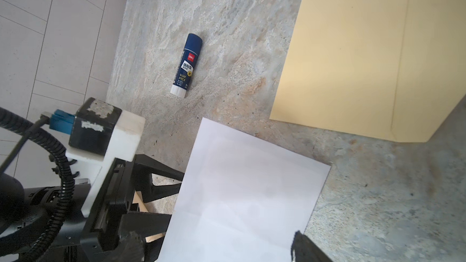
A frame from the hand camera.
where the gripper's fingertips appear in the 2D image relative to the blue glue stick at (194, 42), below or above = below
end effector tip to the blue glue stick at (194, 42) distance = 11.4 inches
